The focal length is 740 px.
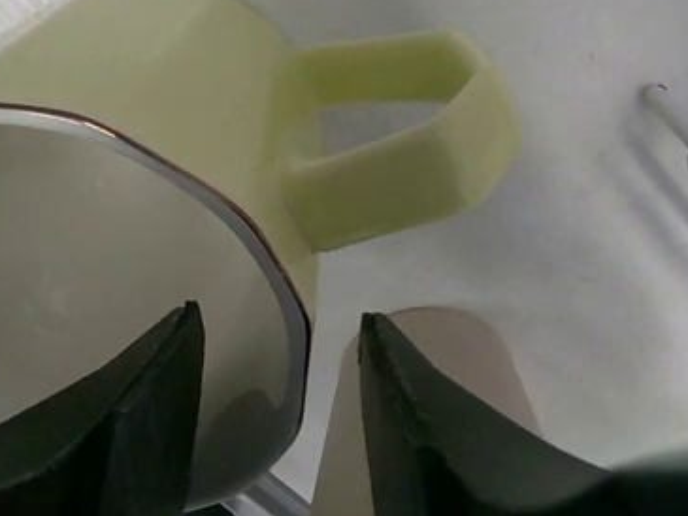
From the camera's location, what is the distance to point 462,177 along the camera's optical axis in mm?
104

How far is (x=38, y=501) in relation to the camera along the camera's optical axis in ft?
0.197

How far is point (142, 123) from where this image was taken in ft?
0.308

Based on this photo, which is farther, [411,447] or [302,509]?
[302,509]

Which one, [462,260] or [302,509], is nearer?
[462,260]

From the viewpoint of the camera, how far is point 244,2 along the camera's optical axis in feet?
0.629

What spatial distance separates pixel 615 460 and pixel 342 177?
0.226 metres

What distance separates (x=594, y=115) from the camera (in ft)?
0.684

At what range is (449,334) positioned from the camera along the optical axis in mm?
237

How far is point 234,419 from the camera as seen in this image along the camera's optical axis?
129mm

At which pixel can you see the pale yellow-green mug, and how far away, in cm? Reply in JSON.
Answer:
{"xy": [48, 232], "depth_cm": 16.3}

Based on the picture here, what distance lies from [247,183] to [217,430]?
2.01 inches

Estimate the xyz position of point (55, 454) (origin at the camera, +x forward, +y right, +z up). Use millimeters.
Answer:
(75, -30, -20)

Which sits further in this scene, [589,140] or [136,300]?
[589,140]

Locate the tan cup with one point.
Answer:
(472, 373)

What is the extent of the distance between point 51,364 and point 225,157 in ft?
0.247

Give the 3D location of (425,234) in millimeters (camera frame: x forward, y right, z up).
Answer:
(232, 25, 7)

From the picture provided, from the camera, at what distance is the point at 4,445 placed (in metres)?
0.079

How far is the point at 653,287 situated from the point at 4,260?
0.633 feet
